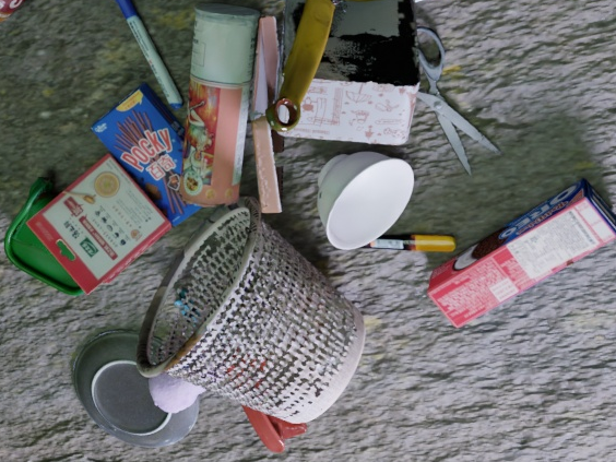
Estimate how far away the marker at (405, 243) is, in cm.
113.5
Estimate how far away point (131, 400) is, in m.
1.300
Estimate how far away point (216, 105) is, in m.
1.059
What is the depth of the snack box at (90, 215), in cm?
117.5
